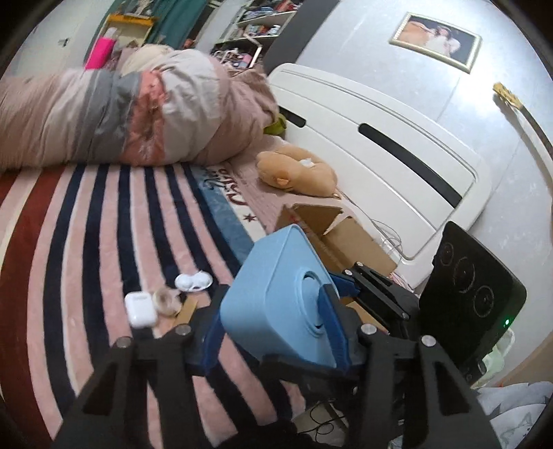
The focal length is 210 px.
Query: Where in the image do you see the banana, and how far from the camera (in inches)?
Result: I don't see the banana anywhere in the frame.
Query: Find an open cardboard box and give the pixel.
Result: <342, 235>
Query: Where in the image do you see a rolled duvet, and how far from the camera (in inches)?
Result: <138, 111>, 14.8 inches
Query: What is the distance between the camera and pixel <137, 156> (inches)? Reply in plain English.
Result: Somewhere near 17.8 inches.
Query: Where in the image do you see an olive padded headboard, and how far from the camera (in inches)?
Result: I can't find the olive padded headboard in this picture.
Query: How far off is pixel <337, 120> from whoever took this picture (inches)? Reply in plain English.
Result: Maybe 34.0 inches.
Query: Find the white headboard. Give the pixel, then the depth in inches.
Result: <397, 145>, 26.9 inches
